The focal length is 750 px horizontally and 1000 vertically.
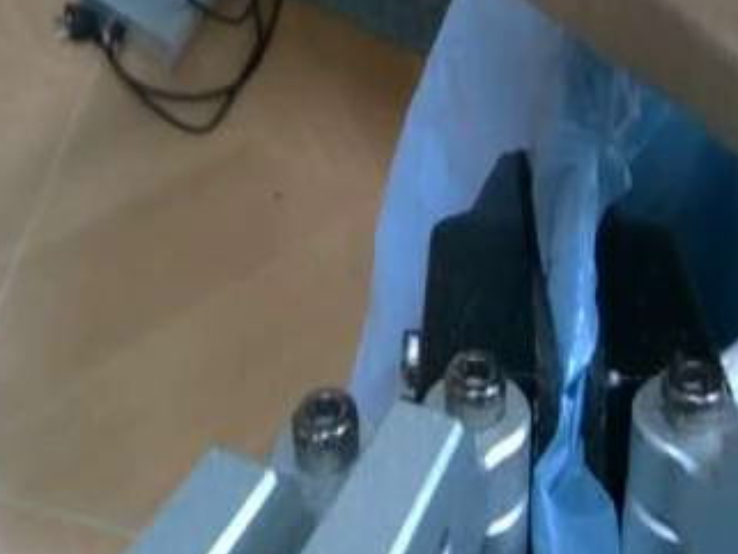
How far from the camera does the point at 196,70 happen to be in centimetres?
103.8

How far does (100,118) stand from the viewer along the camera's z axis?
3.222 feet

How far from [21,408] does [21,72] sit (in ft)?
1.08

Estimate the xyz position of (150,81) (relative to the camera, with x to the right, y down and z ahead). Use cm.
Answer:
(-28.2, -19.5, 101.8)

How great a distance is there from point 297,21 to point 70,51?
30.0cm

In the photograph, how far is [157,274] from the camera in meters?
0.93

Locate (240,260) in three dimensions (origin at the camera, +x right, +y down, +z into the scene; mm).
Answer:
(-154, -17, 957)

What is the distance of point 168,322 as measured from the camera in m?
0.91

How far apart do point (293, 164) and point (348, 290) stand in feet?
0.51

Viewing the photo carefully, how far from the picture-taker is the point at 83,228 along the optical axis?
930mm

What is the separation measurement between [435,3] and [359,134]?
0.18 metres

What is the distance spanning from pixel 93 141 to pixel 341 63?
339 millimetres

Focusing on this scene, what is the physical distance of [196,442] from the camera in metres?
0.87

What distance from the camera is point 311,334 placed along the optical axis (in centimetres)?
94.2

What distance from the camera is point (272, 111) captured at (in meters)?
1.04

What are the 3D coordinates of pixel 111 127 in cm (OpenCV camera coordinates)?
(-31.8, -14.3, 98.3)

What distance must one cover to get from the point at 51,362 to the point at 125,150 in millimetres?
217

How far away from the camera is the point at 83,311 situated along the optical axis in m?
0.90
